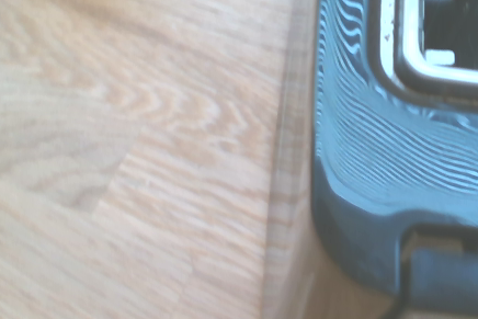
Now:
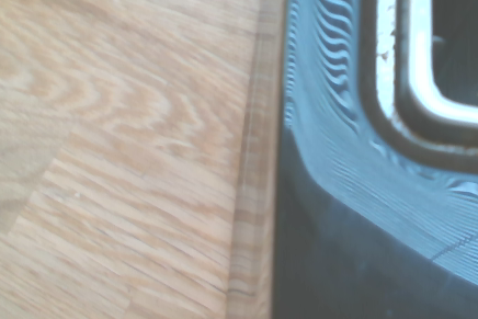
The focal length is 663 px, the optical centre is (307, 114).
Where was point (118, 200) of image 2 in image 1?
[180, 187]
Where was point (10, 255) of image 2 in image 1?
[94, 232]
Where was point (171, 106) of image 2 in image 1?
[220, 111]
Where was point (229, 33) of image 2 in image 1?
[267, 51]
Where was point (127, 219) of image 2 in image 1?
[188, 202]
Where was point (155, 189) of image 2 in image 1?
[209, 178]
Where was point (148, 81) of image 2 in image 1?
[201, 91]
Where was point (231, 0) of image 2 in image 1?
[268, 24]
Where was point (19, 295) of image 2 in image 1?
[102, 263]
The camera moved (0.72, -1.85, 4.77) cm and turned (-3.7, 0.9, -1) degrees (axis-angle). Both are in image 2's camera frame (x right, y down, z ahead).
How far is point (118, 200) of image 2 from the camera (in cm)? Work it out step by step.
Match in image 1: (180, 187)
Lens distortion: small
Without the rotation = (180, 187) rotated by (3.7, -0.9, 1) degrees = (169, 142)
Shift in y = 142 − 200 = -58 px
Pixels from centre = 142 − 114 = 28 px
Depth = (focal length × move down − pixels from centre × move ahead) ÷ shift = (663 × (-1.85) − 28 × 4.77) ÷ (-58) = (-1226.55 − 133.56) ÷ (-58) = -1360.11 ÷ (-58) = 23.5 cm
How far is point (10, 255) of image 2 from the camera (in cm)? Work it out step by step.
Match in image 1: (94, 232)
Lens distortion: small
Without the rotation = (94, 232) rotated by (3.7, -0.9, 1) degrees = (83, 185)
Shift in x = 83 − 10 = 73 px
Pixels from centre = 83 − 307 = -224 px
Depth = (focal length × move right − pixels from centre × move ahead) ÷ shift = (663 × 0.72 − (-224) × 4.77) ÷ 73 = (477.36 − (-1068.48)) ÷ 73 = 1545.84 ÷ 73 = 21.2 cm
